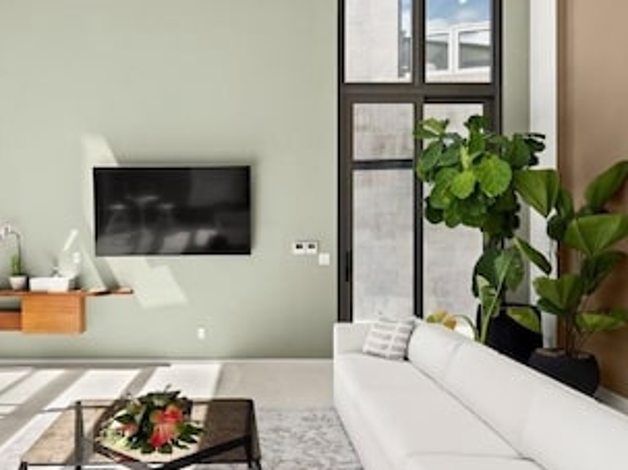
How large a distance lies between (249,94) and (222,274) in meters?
1.60

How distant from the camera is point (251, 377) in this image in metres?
5.63

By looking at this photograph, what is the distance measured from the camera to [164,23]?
5.99m

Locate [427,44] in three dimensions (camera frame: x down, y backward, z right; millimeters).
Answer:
(-1727, -6410, 1011)

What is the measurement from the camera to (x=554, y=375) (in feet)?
16.0

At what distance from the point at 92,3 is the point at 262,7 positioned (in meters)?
1.50

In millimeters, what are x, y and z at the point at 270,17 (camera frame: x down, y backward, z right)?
(-1921, -6090, -387)

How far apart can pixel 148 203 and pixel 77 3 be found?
189cm

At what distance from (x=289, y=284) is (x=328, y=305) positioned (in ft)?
1.28

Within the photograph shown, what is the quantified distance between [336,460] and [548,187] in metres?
2.58

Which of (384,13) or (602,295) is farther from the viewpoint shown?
(384,13)

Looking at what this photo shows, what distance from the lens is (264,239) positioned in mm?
6226

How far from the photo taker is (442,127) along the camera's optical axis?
18.8 feet

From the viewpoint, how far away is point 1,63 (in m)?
5.83

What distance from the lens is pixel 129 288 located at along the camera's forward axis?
603 cm

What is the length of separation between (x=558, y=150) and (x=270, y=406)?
318 cm

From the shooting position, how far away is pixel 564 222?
5.06m

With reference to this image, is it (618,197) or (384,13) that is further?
(384,13)

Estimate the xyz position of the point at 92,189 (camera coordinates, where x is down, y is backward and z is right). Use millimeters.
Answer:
(-398, -5967, -1935)

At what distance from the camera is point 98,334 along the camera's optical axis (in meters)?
6.07
